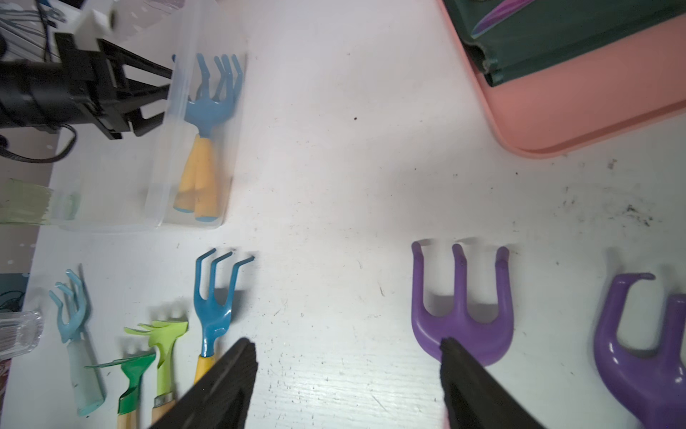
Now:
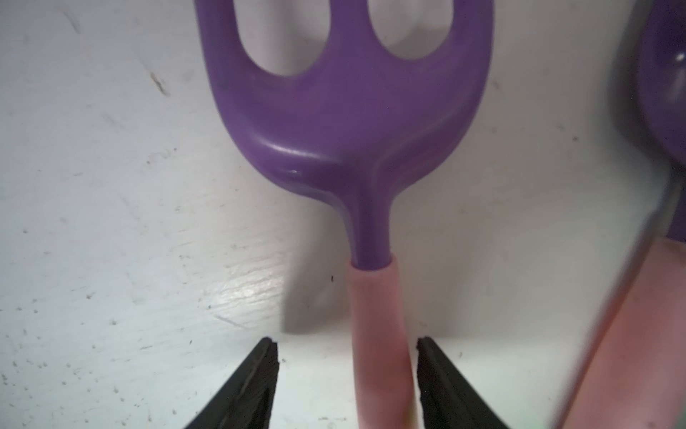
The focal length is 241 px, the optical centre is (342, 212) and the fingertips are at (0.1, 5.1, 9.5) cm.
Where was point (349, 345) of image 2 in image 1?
out of view
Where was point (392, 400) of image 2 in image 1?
out of view
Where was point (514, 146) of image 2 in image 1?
[536, 365]
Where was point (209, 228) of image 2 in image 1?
[383, 351]
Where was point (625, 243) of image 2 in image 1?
out of view
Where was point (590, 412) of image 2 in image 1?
out of view
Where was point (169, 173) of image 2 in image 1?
[374, 323]
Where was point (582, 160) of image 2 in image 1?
[577, 386]
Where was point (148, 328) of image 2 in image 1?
[340, 389]
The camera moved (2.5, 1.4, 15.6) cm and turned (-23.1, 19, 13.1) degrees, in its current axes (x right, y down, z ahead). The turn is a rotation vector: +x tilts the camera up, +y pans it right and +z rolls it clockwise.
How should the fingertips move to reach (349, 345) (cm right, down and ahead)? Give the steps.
Same point in image 1: out of view, so can't triangulate
Depth by eye ≈ 10.8 cm
Right of the camera ≈ 0.3 cm
Down from the camera ≈ 5.5 cm
Offset = (right, down, depth) - fingertips = (0.3, 5.5, 10.8) - (0.1, 5.1, 9.5) = (0.2, 0.4, 1.3) cm
If I closed now, would that point be between the fingertips? maybe
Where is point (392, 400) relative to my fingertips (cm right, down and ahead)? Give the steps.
Same point in image 1: out of view, so can't triangulate
Depth by eye ≈ 8.3 cm
Right of the camera ≈ 1.7 cm
Down from the camera ≈ 6.1 cm
Offset = (right, down, depth) - fingertips = (1.7, 6.1, 8.3) - (0.1, 5.1, 9.5) = (1.6, 1.0, -1.2) cm
If I closed now, would that point be between the fingertips? yes
